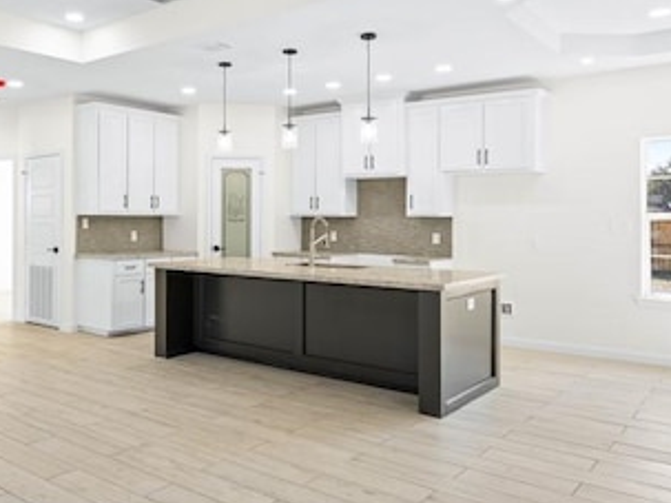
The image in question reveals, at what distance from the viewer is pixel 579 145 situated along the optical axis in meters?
7.09

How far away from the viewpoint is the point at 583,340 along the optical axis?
715cm

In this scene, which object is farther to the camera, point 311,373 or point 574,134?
point 574,134

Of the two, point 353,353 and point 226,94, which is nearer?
point 353,353

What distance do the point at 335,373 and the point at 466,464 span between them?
182 centimetres

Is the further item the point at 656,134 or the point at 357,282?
the point at 656,134

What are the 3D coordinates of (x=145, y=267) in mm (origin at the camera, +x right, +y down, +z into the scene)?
(-2181, 178, 7273)

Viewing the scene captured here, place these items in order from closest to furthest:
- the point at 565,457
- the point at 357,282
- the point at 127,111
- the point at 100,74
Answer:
the point at 565,457 → the point at 357,282 → the point at 100,74 → the point at 127,111

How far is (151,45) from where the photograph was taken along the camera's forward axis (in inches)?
202

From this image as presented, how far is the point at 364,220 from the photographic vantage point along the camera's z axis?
27.2 ft

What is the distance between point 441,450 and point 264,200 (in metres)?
4.76

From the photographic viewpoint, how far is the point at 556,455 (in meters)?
4.07

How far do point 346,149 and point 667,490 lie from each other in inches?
199

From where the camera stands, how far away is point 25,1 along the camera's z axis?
15.1 feet

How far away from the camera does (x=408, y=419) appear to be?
14.9 ft

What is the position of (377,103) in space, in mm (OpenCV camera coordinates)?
(435, -1705, 7656)

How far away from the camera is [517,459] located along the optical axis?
3.95 meters

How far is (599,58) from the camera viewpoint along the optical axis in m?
6.40

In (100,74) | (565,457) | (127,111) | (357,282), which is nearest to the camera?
(565,457)

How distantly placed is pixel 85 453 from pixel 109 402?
3.27 ft

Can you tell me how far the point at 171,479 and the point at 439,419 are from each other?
6.44ft

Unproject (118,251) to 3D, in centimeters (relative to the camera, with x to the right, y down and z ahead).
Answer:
(-265, 0, 771)

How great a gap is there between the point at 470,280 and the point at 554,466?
149cm
